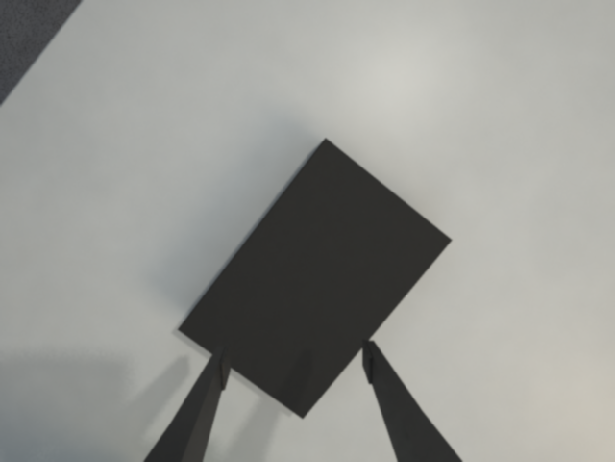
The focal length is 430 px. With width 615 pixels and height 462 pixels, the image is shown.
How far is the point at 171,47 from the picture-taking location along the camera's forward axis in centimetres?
24.8

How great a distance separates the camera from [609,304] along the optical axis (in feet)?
0.906

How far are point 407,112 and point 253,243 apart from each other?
12.0 cm

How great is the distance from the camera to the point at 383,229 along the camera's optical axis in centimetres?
23.9

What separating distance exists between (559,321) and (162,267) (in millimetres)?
256

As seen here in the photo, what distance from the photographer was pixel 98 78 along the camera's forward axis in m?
0.249

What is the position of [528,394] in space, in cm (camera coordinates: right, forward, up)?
(14.6, 28.4, -10.8)

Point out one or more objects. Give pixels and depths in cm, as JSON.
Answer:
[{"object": "box", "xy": [315, 279], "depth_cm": 24.2}]

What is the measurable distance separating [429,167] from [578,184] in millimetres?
94

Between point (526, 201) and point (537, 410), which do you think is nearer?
point (526, 201)

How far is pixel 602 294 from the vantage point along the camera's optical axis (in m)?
0.275

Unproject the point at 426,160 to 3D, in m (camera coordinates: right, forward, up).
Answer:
(0.072, 0.260, 0.043)

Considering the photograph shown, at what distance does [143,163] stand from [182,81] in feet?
0.175

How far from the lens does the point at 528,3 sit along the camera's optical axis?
9.78 inches

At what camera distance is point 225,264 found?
267mm

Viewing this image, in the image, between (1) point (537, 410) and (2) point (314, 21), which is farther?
(1) point (537, 410)

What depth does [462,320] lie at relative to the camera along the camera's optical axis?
276mm
